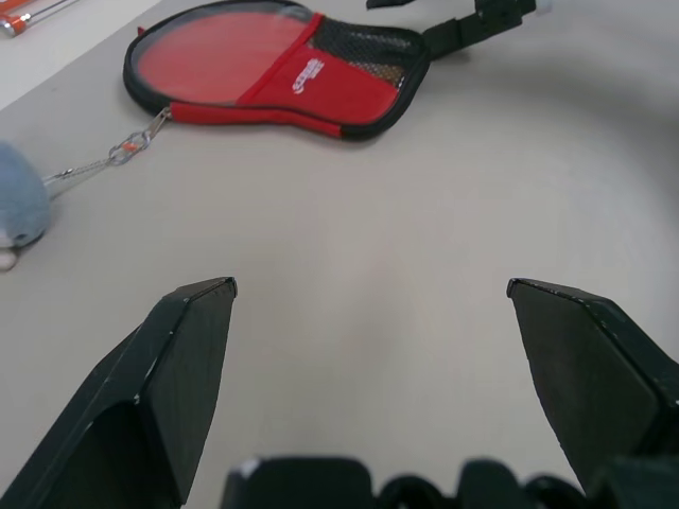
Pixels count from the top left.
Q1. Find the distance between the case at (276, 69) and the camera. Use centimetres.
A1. Roughly 35.2 cm.

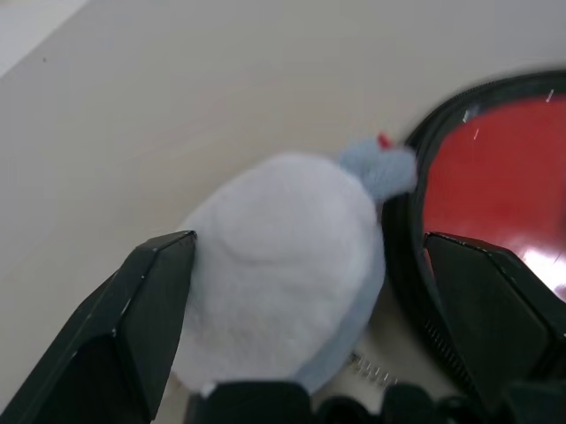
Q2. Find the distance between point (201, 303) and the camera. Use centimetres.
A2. Roughly 9.7 cm.

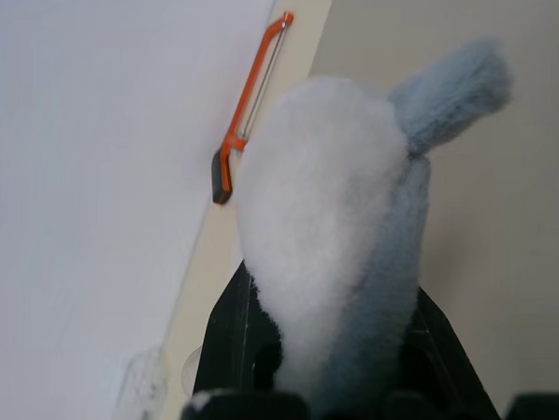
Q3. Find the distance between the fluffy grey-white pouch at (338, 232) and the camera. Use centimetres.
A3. Roughly 5.9 cm.

